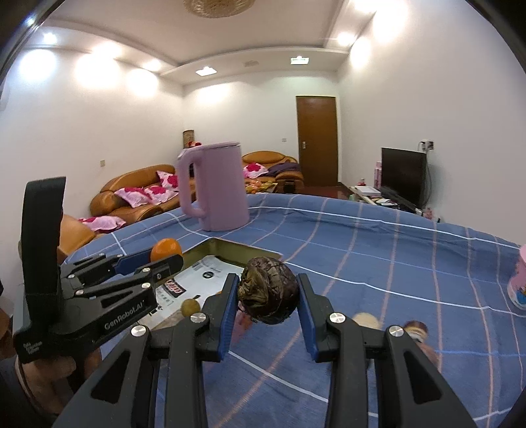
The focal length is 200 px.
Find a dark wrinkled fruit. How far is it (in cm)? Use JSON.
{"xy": [268, 290], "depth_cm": 10.1}
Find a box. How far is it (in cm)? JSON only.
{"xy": [230, 247], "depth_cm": 33.5}
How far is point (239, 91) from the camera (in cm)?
372.6
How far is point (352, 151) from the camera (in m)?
3.251
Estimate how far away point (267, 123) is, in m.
3.949
